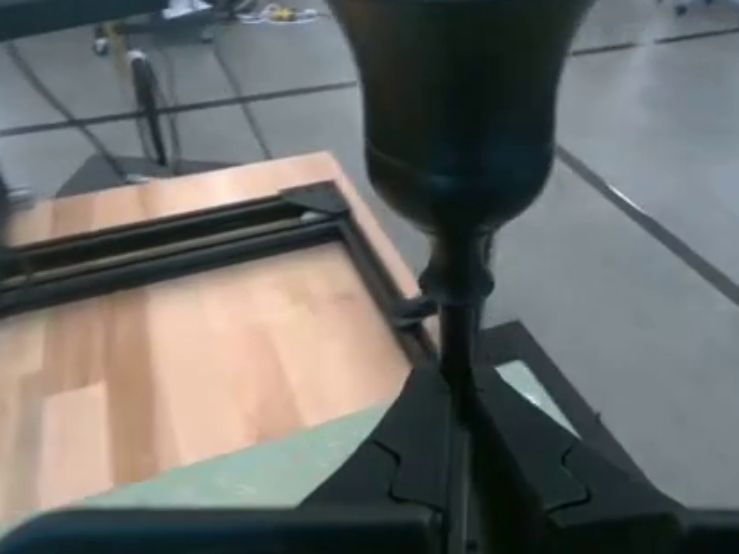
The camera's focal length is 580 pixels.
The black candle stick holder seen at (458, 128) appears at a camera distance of 3.1 in.
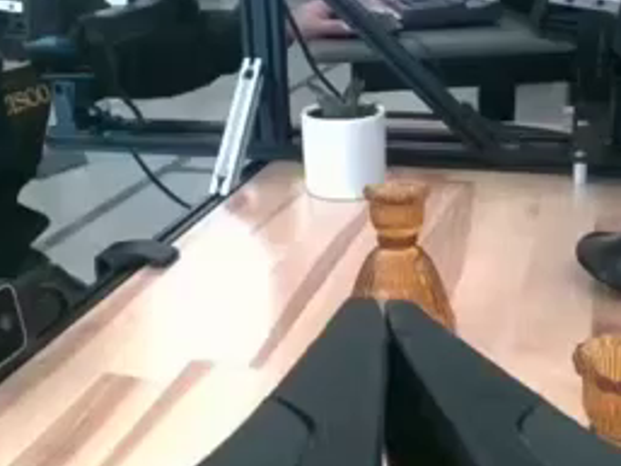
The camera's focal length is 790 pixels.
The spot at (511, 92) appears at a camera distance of 41.2 in.
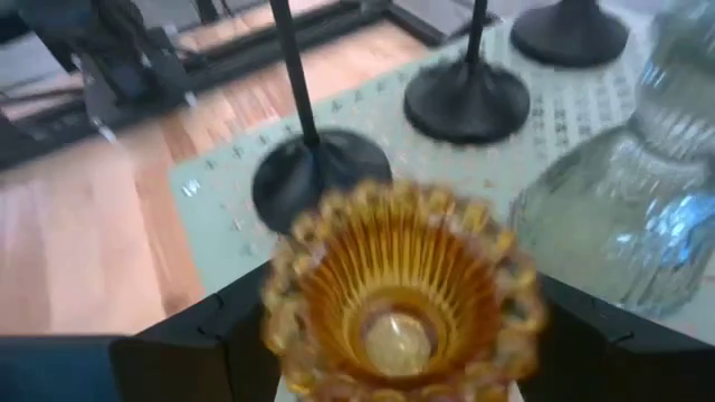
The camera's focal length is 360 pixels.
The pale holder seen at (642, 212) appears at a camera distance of 4.4 in.
